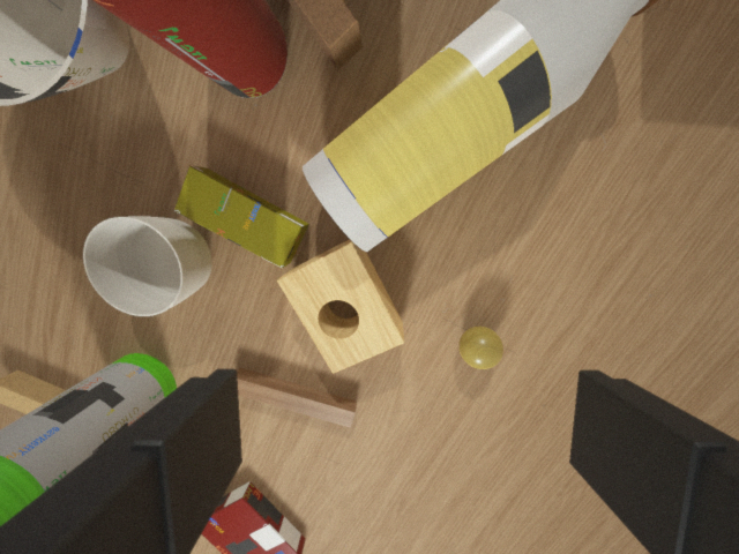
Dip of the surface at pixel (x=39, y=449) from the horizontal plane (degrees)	90°
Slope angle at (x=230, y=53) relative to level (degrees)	90°
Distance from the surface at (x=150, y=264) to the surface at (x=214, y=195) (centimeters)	8.8 centimetres
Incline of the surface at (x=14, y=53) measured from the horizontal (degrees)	59°
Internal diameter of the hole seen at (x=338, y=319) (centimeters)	2.8 centimetres
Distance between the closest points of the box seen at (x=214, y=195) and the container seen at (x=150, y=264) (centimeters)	0.9 centimetres
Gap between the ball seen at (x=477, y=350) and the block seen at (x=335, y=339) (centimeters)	4.3 centimetres
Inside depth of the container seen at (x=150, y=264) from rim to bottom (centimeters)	3.6 centimetres
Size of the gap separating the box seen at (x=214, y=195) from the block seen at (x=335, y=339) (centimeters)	0.4 centimetres
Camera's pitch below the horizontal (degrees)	75°
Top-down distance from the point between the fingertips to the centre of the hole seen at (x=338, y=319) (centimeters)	4.4 centimetres
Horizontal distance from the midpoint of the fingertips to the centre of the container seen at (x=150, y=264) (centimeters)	17.0 centimetres
